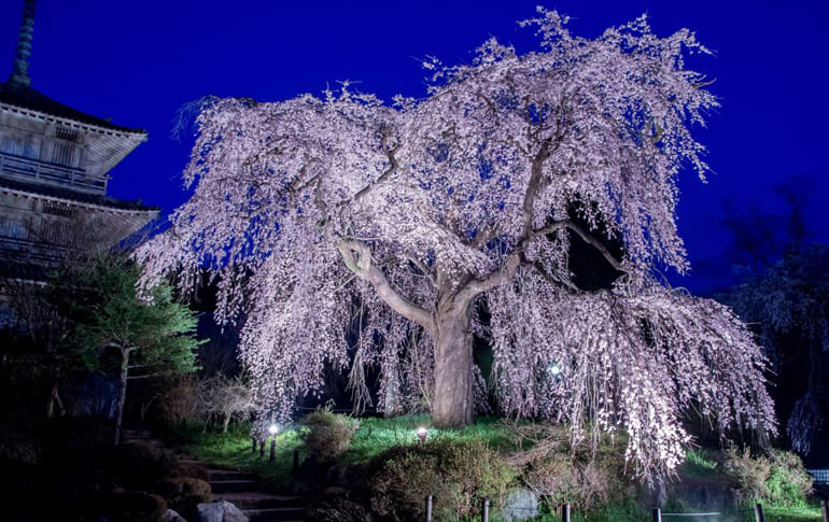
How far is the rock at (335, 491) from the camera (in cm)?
852.3
